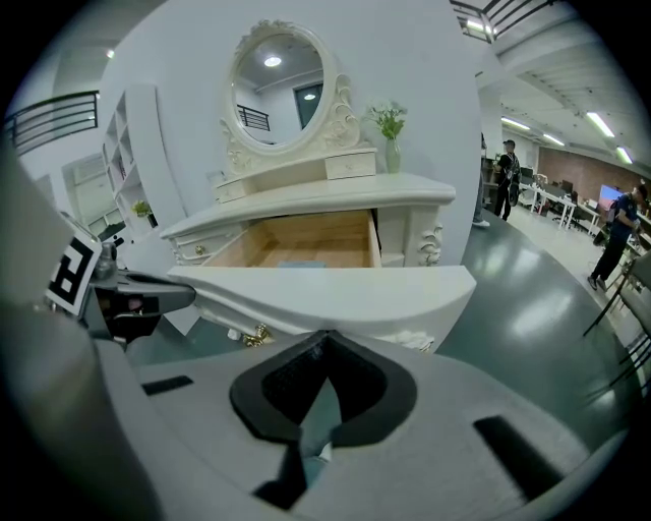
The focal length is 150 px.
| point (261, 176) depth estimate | 62 cm |
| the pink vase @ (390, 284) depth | Not in this picture |
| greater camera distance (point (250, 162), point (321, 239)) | Point (250, 162) |
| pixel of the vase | (393, 159) |
